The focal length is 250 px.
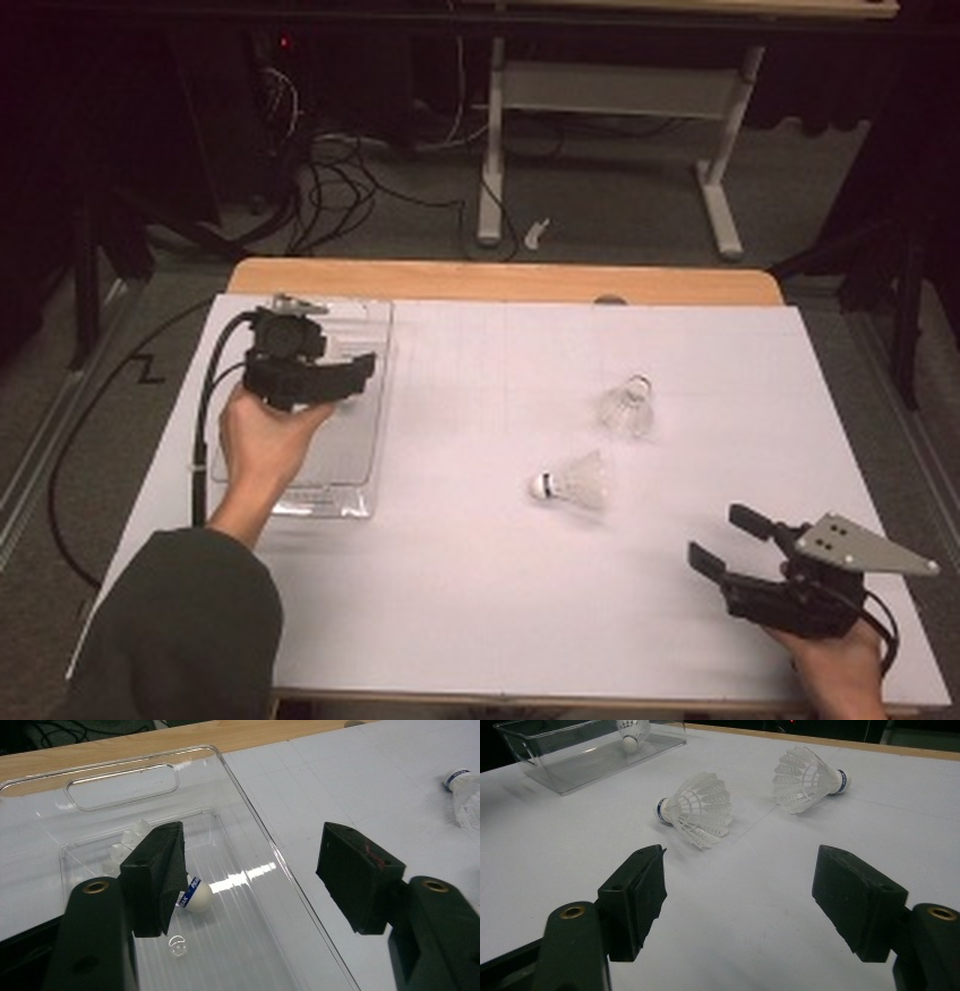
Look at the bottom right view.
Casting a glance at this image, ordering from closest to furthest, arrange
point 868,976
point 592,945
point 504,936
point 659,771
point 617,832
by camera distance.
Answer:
point 592,945, point 868,976, point 504,936, point 617,832, point 659,771

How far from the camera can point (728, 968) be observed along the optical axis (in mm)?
137

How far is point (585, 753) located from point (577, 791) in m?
0.05

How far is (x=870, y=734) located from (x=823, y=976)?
5.485ft

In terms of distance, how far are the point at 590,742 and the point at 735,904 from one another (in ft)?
1.01

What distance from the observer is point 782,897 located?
0.17 m

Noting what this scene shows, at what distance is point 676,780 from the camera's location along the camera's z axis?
0.34 metres

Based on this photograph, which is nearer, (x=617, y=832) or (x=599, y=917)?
(x=599, y=917)

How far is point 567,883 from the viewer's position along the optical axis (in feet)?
0.67

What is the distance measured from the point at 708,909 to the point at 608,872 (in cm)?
9.8

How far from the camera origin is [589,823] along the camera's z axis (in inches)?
10.78

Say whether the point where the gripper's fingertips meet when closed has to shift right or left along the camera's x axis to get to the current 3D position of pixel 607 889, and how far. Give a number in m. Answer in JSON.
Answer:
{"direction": "left", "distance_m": 0.040}

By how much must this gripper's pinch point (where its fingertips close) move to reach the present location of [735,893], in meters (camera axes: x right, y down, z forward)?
(0.003, 0.021, 0.066)

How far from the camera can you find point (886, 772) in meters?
0.30

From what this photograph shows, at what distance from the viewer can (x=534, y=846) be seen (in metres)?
0.25

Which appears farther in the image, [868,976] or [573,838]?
[573,838]

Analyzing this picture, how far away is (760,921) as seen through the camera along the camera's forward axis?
15.8cm

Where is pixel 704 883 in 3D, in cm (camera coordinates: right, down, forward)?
(-1.1, 2.1, 18.9)

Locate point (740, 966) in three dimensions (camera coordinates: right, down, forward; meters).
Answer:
(0.011, 0.062, 0.137)

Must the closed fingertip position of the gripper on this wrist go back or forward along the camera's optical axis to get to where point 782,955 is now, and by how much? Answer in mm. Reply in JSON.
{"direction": "forward", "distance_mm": 27}

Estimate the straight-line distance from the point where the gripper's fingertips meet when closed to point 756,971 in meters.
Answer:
0.06

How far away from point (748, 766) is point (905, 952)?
0.33 metres

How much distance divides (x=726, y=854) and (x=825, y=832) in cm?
9.3

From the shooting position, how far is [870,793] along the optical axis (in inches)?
10.54

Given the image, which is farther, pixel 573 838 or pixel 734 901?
pixel 573 838

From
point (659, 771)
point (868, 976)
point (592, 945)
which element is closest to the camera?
point (592, 945)

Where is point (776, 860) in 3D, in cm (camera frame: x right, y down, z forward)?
(4.6, 0.4, 20.0)
